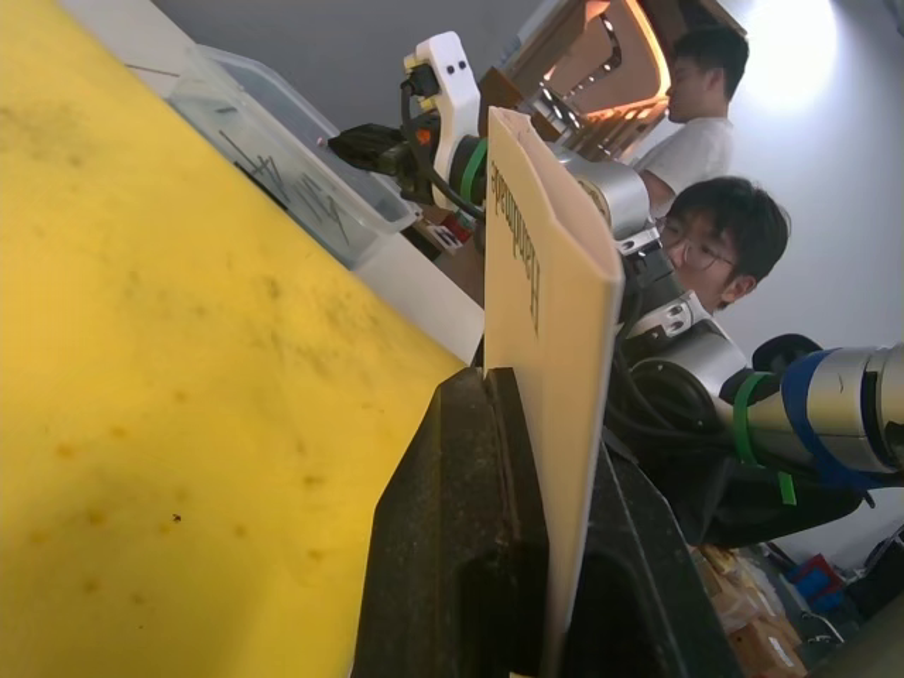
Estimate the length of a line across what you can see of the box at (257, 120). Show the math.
Actual size ≈ 18.9 cm
Opposite edges: (189, 57), (381, 237)
Apparent size = √((381 - 189)² + (237 - 57)²) = 263 px
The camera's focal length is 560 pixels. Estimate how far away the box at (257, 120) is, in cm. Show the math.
Distance = focal length · actual size / apparent size = 560 · 18.9 / 263 = 40.2 cm
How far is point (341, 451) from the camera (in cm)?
26.4
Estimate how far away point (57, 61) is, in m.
0.326
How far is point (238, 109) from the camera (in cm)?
43.1
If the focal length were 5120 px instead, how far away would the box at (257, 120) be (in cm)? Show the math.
Distance = focal length · actual size / apparent size = 5120 · 18.9 / 263 = 367.9 cm
